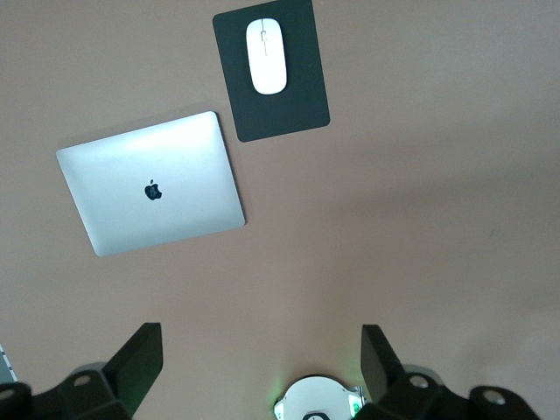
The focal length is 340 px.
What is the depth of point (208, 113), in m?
0.582
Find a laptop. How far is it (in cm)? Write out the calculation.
Pixel: (156, 184)
Edges: (77, 206), (230, 167)
Span in pixels = sqrt((230 - 77)**2 + (206 - 167)**2) = 158 px
Real span ~ 30.4 cm
Distance from the camera = focal length * real span / span in pixels = 340 * 30.4 / 158 = 65.4 cm
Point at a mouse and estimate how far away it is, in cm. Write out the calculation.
Pixel: (265, 43)
Edges: (248, 58), (283, 54)
Span in pixels = sqrt((283 - 248)**2 + (58 - 54)**2) = 35 px
Real span ~ 5.7 cm
Distance from the camera = focal length * real span / span in pixels = 340 * 5.7 / 35 = 55.4 cm
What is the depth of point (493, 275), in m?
0.654
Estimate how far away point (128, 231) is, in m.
0.645
